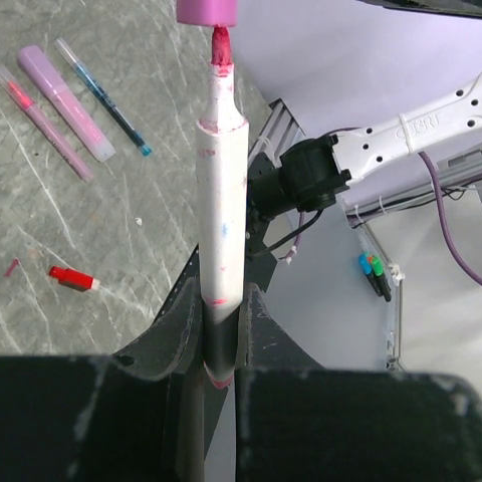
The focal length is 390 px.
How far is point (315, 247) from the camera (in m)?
0.70
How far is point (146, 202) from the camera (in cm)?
42.8
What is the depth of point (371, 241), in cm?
93.3
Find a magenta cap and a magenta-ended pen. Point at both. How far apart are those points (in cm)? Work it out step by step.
Magenta cap: at (218, 14), depth ≈ 7.1 cm
Magenta-ended pen: at (35, 62), depth ≈ 35.2 cm
Gap across the image ≈ 22.1 cm
Depth gap = 35.2 - 7.1 = 28.1 cm
Distance = √(gap across the image² + depth gap²) = √(22.1² + 28.1²) = 35.7 cm
